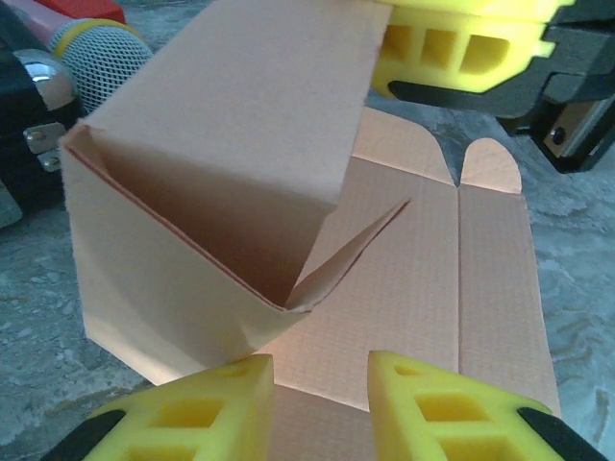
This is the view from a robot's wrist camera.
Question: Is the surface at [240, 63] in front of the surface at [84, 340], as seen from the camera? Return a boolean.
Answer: true

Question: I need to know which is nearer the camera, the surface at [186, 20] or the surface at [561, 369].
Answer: That would be the surface at [561, 369].

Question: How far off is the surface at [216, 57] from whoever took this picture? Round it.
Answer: About 7 cm.

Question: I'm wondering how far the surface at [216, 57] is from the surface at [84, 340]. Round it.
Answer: About 12 cm apart.

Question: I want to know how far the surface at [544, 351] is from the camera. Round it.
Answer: 17 cm from the camera.

